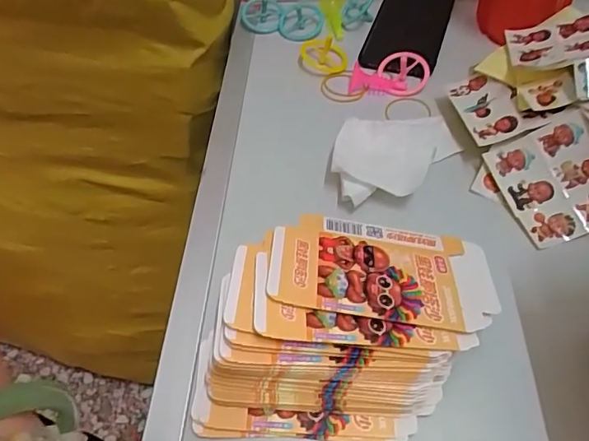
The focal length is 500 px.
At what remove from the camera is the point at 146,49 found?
20.49 inches

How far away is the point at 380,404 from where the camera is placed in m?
0.30

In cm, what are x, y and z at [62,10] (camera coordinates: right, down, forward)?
(-22.3, -20.2, 48.2)

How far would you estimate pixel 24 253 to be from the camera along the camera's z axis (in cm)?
79.4

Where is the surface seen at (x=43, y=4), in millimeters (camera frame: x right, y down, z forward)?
(-240, -206, 479)

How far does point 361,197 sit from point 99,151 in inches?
15.20

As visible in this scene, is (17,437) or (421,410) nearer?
(17,437)

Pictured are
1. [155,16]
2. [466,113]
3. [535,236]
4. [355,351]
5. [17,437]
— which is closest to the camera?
[17,437]

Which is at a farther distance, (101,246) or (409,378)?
(101,246)

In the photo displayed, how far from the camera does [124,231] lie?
0.72 meters

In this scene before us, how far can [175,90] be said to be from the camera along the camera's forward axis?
552mm

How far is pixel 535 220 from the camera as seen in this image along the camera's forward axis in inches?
15.18

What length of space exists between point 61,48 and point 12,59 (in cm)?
6.8

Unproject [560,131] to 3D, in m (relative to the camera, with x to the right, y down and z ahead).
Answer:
(0.208, -0.070, 0.393)

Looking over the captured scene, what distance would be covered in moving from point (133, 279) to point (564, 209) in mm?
626

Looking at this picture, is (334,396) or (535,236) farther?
(535,236)

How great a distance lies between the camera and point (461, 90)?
452 mm

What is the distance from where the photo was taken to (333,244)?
328mm

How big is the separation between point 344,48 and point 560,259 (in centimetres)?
30.6

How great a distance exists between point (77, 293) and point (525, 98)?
2.361 feet

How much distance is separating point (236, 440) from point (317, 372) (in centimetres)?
6.8

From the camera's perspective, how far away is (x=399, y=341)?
0.29 m

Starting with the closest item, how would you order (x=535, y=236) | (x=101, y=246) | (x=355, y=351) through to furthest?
(x=355, y=351) → (x=535, y=236) → (x=101, y=246)
